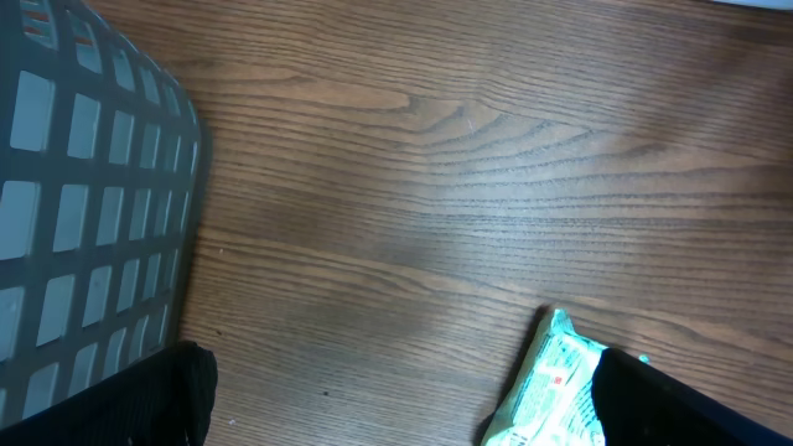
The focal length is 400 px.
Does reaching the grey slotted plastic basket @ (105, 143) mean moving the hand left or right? left
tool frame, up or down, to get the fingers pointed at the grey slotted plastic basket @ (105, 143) up
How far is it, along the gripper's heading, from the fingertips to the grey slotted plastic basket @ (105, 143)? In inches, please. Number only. 3.6
